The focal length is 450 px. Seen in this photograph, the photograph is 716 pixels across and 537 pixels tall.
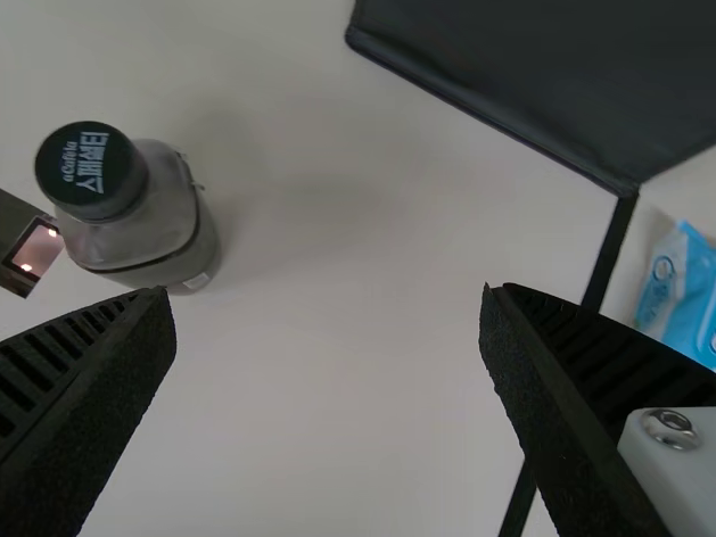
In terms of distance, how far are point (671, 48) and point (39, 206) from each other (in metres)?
0.44

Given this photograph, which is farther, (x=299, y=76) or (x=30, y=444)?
(x=299, y=76)

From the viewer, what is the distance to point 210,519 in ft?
0.99

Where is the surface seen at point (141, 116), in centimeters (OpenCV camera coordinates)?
(-17.2, -12.1, 35.3)

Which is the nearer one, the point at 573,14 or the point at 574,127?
the point at 573,14

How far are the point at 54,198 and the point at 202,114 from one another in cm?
21.2

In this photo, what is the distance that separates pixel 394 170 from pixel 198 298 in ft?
0.61

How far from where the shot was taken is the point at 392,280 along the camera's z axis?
14.03 inches

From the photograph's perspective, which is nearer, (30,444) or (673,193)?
(30,444)

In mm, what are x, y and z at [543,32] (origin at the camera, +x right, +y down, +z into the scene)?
(126, -160, 300)

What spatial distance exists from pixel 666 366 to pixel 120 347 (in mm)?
101

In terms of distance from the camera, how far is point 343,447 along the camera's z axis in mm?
325

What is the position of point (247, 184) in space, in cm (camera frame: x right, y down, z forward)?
(-8.7, -6.6, 35.5)

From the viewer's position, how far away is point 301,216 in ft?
1.17

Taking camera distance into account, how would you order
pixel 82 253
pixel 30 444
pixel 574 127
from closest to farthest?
1. pixel 30 444
2. pixel 82 253
3. pixel 574 127

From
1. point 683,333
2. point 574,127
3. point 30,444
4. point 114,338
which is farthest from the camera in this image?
point 574,127

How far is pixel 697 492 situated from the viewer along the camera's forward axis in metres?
0.05

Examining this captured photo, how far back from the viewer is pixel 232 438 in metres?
0.32

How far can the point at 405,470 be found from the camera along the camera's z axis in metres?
0.33

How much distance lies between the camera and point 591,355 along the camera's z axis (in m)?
0.08

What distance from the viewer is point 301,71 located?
1.254 feet

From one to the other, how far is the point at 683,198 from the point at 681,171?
0.03 m

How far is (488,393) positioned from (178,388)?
0.765 feet
